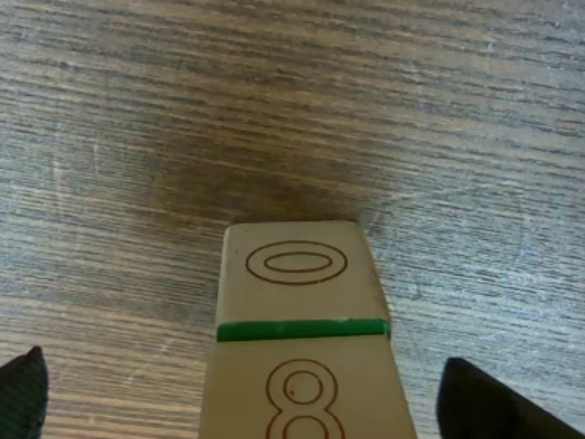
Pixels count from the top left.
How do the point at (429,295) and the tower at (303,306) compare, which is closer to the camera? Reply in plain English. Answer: The tower at (303,306) is in front.
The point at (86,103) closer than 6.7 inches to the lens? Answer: Yes.
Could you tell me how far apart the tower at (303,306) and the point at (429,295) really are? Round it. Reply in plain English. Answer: That's roughly 2 inches.
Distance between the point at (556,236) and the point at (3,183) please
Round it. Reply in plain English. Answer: They're about 5 inches apart.
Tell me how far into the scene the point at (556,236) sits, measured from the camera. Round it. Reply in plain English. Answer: 5 inches.
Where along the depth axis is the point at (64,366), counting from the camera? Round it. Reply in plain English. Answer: 5 inches or so.
